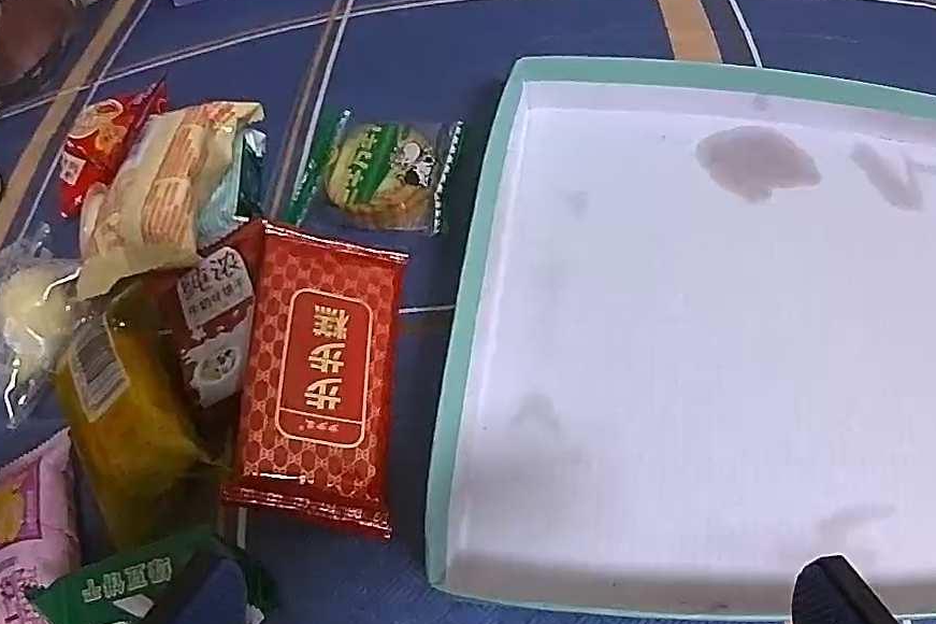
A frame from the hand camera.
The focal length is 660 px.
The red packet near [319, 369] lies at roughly 233 mm from the camera.
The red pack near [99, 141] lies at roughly 276 mm from the camera.
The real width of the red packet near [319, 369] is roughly 54 mm.
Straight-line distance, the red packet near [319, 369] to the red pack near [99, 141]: 187 mm.
